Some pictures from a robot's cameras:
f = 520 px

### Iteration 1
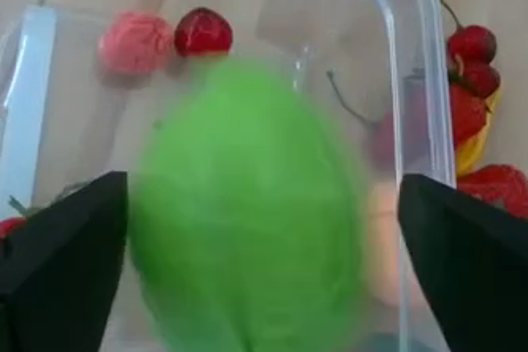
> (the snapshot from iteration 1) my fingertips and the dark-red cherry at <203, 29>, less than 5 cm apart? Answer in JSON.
{"estimate": false}

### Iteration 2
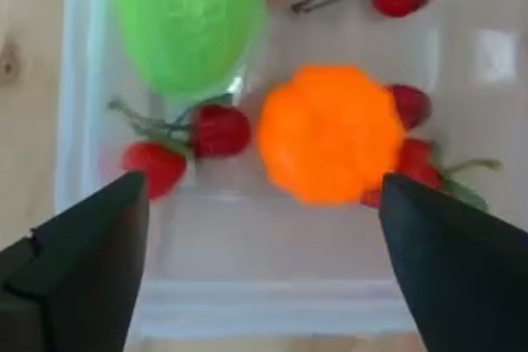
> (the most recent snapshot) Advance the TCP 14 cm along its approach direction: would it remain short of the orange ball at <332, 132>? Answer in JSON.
{"estimate": false}
